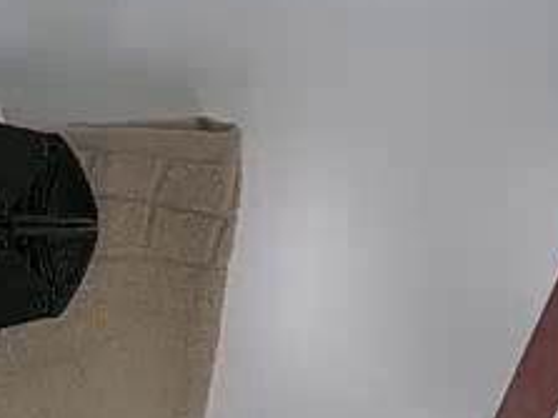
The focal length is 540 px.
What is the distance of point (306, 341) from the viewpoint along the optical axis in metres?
0.35

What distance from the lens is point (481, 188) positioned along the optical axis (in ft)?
1.23

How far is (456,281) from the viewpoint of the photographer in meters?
0.41

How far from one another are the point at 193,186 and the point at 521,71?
22.7 cm

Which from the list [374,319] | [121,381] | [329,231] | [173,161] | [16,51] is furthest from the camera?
[374,319]

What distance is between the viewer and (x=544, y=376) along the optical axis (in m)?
2.76

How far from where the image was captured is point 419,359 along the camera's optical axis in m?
0.43

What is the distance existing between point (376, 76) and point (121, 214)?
14.8cm

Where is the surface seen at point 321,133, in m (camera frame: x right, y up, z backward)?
(0.022, 0.039, -0.285)

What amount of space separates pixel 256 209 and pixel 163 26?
0.10 metres

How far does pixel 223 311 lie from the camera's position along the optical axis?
0.30 meters

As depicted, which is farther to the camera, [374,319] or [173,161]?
[374,319]

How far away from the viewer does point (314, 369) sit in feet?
1.22

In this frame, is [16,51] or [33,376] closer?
[16,51]

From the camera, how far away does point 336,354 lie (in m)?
0.38

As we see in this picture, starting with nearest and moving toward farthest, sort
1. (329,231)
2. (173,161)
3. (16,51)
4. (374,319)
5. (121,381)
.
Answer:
(16,51) → (173,161) → (121,381) → (329,231) → (374,319)

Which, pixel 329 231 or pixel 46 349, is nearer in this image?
pixel 46 349

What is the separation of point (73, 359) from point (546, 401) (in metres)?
3.26

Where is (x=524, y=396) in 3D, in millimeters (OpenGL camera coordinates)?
(1258, -966, -2741)

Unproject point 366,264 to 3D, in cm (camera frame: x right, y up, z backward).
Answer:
(5.6, -3.6, -35.0)

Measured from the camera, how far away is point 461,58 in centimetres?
31.2

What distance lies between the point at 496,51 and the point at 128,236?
23.8cm

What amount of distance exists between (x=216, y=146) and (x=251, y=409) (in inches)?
7.69
